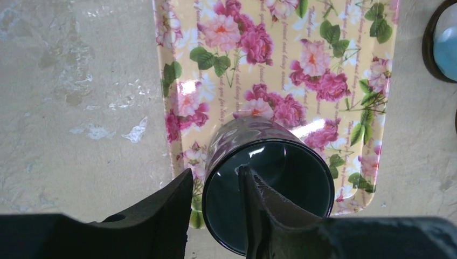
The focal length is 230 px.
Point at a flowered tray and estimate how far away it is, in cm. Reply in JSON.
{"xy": [284, 60], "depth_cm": 21.7}
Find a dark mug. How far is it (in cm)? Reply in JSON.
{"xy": [264, 151], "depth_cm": 21.7}
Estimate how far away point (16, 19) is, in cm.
19.0
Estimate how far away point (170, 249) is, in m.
0.086
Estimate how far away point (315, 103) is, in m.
0.231
